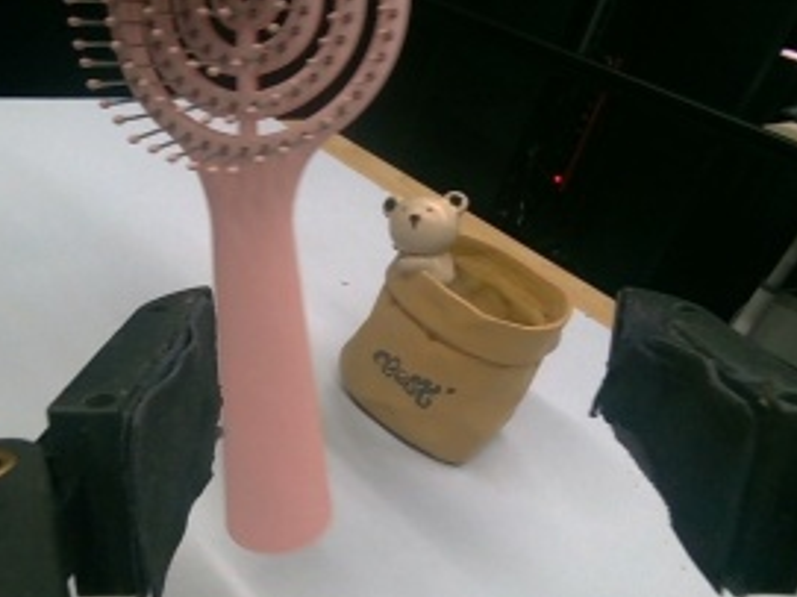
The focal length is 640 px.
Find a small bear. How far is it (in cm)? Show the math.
Pixel: (424, 219)
Endpoints: (424, 198), (424, 269)
Apparent span = 269 - 198 = 71 px
True span: about 2.8 cm
Distance = focal length * true span / apparent span = 640 * 2.8 / 71 = 25.2 cm
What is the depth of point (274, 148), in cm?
15.9
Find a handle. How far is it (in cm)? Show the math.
Pixel: (272, 430)
Endpoints: (254, 168), (280, 550)
Apparent span = sqrt((280 - 254)^2 + (550 - 168)^2) = 383 px
True span: about 10.1 cm
Distance = focal length * true span / apparent span = 640 * 10.1 / 383 = 16.9 cm
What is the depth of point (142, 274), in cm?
33.5
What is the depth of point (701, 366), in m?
0.079
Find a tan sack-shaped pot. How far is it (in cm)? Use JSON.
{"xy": [442, 354], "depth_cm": 25.4}
